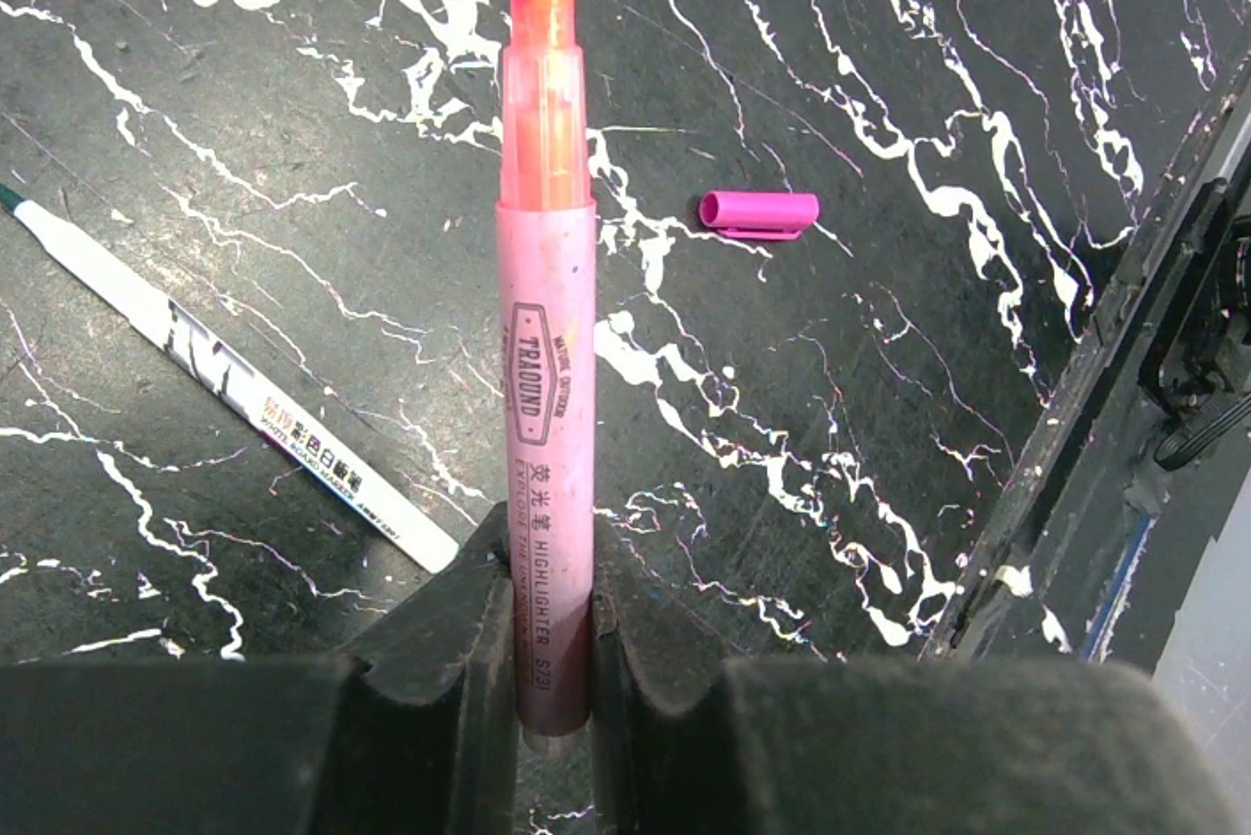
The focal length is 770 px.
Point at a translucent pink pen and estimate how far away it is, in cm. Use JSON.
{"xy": [544, 211], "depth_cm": 7.8}
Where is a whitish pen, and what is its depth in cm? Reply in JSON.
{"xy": [163, 323], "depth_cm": 16.8}
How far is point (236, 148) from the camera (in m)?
0.180
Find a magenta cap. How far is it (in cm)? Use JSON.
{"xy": [743, 213], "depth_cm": 24.0}
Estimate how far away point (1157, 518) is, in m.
0.378
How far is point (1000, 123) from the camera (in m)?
0.314
